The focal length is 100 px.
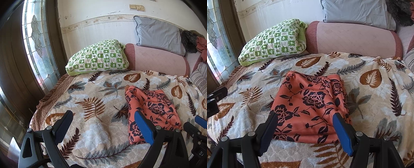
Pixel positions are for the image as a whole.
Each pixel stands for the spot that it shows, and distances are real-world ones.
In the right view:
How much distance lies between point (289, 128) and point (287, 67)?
15.99 inches

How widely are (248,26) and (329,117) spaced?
4.521 feet

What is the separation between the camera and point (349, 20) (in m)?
0.627

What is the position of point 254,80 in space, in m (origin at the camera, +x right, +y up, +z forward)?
(-0.308, 0.021, 0.496)

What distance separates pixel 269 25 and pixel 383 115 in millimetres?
1231

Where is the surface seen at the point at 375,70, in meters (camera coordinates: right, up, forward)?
(0.346, 0.076, 0.454)

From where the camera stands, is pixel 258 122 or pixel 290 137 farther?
pixel 258 122

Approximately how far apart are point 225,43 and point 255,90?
883mm

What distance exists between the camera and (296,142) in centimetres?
23.8

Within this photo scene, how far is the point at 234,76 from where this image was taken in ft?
1.870

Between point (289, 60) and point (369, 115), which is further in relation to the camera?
point (289, 60)

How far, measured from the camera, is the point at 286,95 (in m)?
0.309

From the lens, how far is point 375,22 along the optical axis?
0.561 metres

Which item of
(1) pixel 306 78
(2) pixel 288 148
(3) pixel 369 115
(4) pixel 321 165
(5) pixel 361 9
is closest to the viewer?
(4) pixel 321 165

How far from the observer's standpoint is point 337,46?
2.118 feet

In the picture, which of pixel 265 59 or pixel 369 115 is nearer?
pixel 369 115

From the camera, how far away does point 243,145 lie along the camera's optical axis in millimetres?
56

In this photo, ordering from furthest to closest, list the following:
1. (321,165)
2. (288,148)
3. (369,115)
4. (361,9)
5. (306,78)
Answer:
(361,9)
(306,78)
(369,115)
(288,148)
(321,165)

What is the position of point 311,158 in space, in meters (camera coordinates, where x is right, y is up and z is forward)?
(0.005, -0.186, 0.203)

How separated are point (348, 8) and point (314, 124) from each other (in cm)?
81.5

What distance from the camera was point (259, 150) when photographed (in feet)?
0.195

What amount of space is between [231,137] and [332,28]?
841 millimetres

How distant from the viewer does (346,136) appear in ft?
0.253
